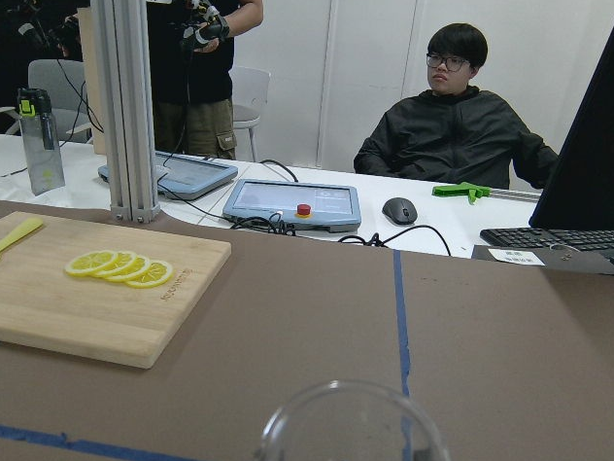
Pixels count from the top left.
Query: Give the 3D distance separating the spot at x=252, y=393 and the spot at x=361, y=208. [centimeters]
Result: approximately 74.7 cm
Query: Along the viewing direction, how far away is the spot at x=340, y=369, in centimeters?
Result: approximately 43.6 cm
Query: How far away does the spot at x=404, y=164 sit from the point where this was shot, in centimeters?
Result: approximately 164.3 cm
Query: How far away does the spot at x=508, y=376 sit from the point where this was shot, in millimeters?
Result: approximately 444 mm
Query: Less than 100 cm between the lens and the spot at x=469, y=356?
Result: yes
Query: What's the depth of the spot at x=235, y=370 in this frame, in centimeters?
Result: approximately 42.4 cm
